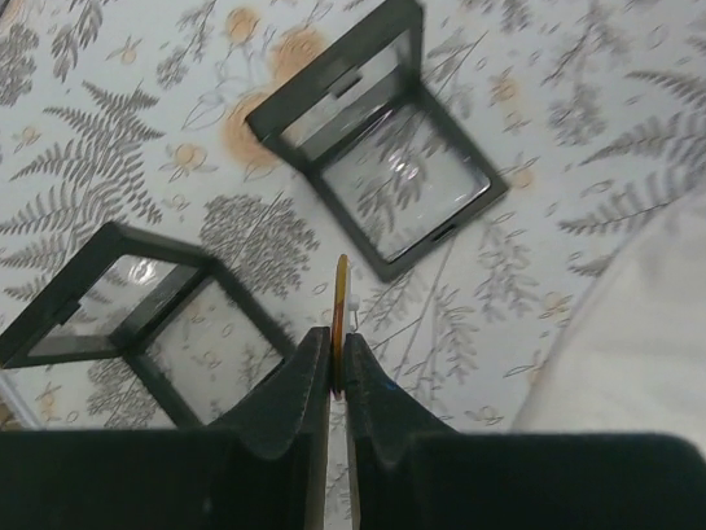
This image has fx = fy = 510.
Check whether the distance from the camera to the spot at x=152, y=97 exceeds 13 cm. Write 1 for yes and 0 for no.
1
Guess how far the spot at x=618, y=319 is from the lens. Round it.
21 cm
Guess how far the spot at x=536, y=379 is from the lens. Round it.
22 cm
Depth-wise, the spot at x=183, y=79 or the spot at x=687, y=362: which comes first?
The spot at x=687, y=362
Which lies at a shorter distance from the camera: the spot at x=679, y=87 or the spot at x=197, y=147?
The spot at x=679, y=87
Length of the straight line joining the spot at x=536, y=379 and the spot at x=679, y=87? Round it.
14 cm
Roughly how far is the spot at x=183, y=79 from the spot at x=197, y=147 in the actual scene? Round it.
4 cm
